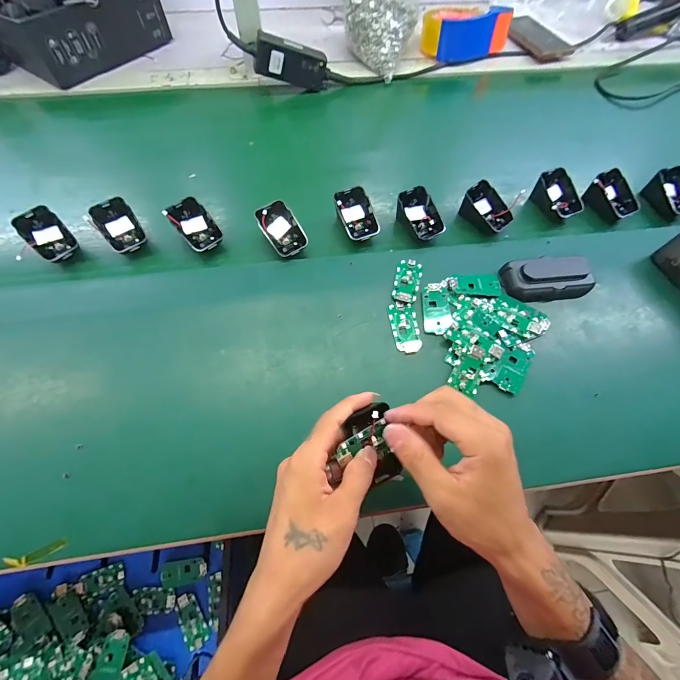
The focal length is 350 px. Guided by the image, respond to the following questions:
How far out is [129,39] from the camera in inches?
24.32

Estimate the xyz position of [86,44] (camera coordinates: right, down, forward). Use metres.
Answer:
(-0.423, -0.493, 0.577)

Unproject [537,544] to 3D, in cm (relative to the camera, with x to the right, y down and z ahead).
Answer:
(14.0, 14.5, 24.5)

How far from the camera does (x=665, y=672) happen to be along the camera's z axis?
0.840 meters

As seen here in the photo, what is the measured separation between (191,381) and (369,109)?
2.130ft

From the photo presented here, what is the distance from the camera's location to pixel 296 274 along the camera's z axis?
0.424 metres

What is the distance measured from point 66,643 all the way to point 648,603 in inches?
43.92

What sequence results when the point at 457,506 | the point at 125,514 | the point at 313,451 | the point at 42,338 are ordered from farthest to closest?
the point at 42,338 > the point at 125,514 > the point at 313,451 > the point at 457,506

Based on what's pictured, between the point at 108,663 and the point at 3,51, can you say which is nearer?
the point at 108,663

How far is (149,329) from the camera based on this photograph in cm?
39.7

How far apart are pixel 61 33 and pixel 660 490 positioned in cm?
165.9

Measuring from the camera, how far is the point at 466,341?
15.17 inches

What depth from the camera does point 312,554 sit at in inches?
8.79

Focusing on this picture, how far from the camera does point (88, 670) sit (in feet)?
1.400

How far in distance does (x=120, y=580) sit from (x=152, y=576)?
0.042 m

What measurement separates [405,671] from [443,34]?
0.948m

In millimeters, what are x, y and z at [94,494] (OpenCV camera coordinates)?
(-231, 146, 325)

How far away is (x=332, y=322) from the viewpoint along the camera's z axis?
0.400 m

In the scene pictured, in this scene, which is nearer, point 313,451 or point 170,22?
point 313,451

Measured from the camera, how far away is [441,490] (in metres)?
0.235

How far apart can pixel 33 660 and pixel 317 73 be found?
3.098 ft

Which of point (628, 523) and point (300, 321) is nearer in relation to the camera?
point (300, 321)

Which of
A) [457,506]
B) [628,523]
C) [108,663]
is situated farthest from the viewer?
[628,523]
